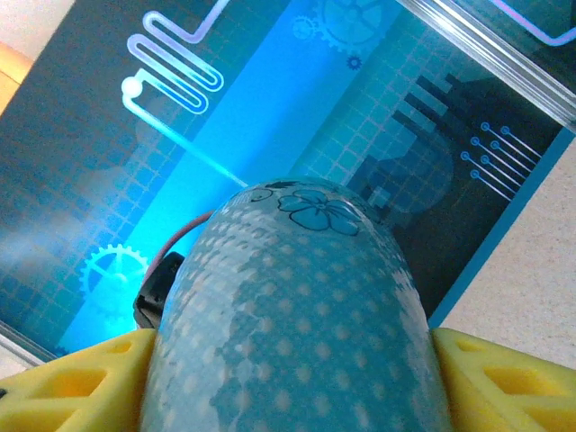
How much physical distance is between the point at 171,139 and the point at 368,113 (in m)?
0.396

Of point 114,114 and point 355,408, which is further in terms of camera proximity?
point 114,114

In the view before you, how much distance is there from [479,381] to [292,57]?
718mm

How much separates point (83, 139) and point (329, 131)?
48.8cm

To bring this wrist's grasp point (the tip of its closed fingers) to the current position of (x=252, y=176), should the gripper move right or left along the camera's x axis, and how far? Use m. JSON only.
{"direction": "left", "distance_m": 0.075}

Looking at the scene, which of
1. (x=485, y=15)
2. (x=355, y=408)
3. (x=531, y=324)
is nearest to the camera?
(x=355, y=408)

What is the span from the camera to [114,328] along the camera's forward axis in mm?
711

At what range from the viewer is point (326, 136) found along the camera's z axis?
0.705 m

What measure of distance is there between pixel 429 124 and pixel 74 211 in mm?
736

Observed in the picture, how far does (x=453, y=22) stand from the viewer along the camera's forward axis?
685mm

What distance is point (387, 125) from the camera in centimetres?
70.9

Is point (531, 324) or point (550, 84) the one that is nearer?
point (531, 324)

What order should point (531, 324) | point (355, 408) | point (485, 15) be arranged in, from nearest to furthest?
point (355, 408) → point (531, 324) → point (485, 15)

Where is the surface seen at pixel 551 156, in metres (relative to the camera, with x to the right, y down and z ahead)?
(0.520, -0.126, 0.692)

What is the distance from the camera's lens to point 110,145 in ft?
2.269

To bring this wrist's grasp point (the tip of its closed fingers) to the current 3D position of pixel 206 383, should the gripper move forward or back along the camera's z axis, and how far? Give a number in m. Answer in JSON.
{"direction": "back", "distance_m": 0.022}

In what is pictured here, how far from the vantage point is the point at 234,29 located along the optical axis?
0.689m

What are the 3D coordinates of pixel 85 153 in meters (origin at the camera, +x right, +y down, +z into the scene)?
(-0.402, -0.131, 0.691)

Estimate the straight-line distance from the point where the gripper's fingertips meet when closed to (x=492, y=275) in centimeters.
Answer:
63.9

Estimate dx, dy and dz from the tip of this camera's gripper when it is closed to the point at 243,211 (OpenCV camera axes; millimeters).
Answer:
(-16, -37, 19)

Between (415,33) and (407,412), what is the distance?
2.598 ft

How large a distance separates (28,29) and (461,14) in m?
1.697

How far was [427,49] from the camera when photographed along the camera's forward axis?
706mm

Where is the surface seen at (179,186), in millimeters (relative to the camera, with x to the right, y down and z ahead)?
(-218, -65, 699)

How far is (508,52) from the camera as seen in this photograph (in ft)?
2.244

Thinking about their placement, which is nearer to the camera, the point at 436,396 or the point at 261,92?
the point at 436,396

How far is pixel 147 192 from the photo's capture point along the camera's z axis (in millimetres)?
698
